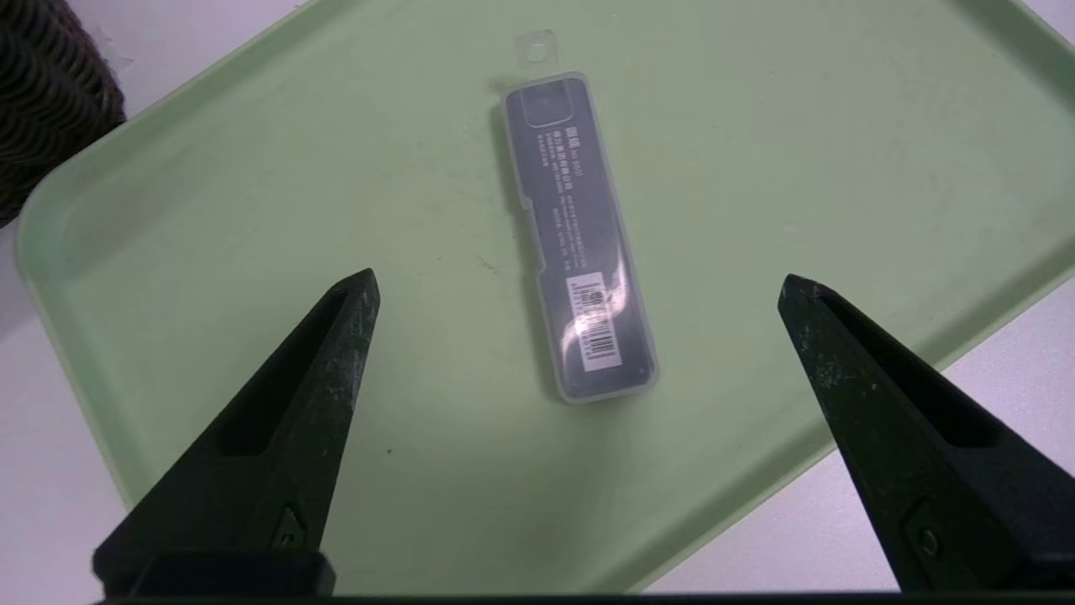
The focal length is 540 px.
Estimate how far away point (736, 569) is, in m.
0.184
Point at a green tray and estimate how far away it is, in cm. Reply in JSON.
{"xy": [337, 169], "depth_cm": 23.0}
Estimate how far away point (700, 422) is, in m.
0.194
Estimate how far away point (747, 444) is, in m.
0.191
